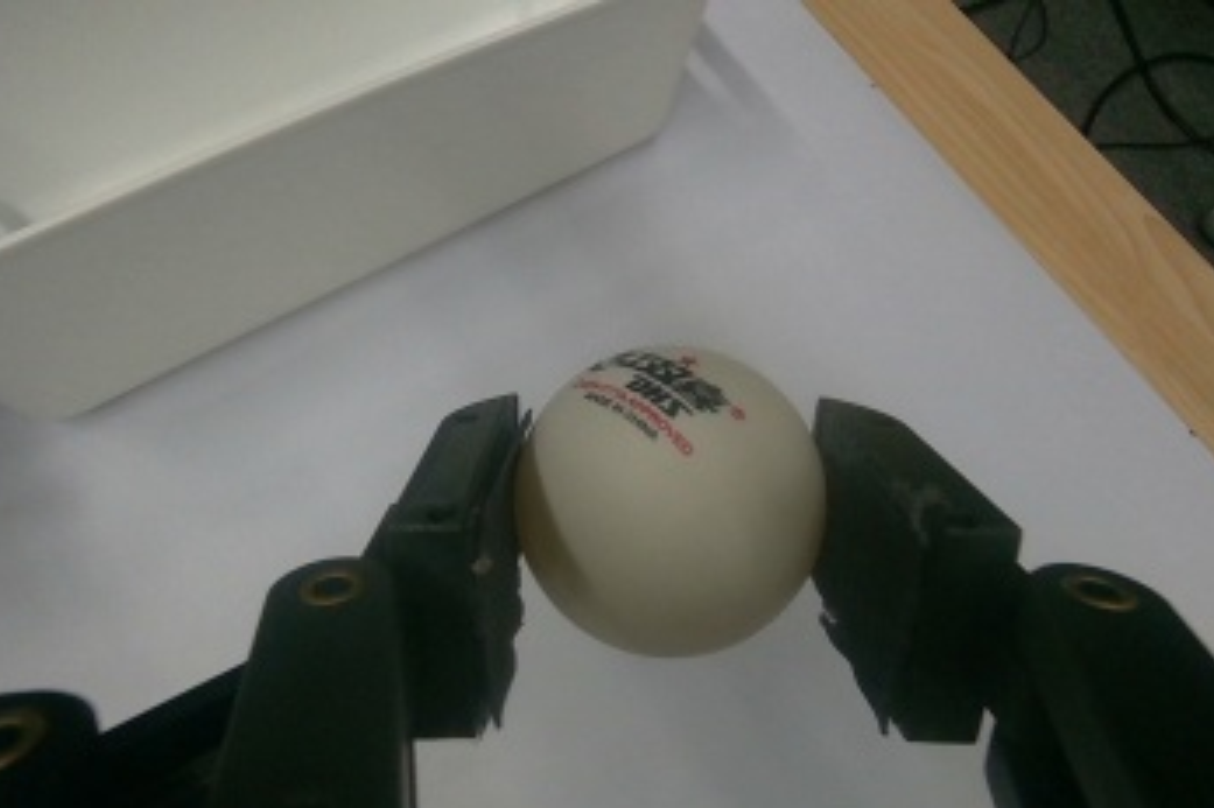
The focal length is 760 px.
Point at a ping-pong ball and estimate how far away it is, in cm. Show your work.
Position in the image: (669, 466)
Edges: (516, 501), (823, 501)
Span in pixels = 823 - 516 = 307 px
Actual span ≈ 3.7 cm
Depth = focal length × actual span / span in pixels = 760 × 3.7 / 307 = 9.2 cm
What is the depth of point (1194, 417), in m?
0.326
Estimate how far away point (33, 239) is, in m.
0.177
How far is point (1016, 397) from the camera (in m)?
0.300
